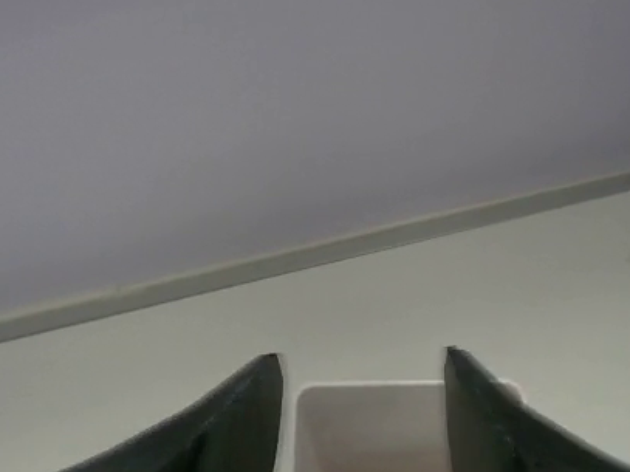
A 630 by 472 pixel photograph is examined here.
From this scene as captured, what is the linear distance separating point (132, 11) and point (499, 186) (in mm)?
309

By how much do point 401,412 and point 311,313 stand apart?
209mm

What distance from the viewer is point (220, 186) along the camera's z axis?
48.1 cm

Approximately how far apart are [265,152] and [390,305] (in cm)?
14.6

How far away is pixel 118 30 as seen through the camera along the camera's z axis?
394mm

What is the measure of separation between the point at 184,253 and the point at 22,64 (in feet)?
0.59

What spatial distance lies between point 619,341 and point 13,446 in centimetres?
41.6

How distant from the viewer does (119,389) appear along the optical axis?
44.4 cm

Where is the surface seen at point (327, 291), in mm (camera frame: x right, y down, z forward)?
(10, 43, 469)

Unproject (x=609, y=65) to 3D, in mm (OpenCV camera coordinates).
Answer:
(223, -130, 453)

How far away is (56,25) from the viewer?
388 millimetres

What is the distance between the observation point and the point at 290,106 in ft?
1.45

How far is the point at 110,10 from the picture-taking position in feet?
1.26

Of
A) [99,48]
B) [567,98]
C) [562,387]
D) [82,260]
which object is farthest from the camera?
[82,260]

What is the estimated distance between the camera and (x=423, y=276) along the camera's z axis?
46.1cm

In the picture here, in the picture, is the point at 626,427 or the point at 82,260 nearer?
the point at 626,427

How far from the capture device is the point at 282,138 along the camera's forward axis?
46.0cm

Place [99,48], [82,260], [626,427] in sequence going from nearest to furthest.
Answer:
[626,427], [99,48], [82,260]

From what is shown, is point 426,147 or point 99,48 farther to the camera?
point 426,147

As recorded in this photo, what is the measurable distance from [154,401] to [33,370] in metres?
0.11

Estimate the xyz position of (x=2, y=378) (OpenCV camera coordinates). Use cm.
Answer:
(-23.4, 10.8, 47.7)

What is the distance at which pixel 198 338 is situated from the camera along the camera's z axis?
0.46 meters

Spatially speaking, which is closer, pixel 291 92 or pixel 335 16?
pixel 335 16
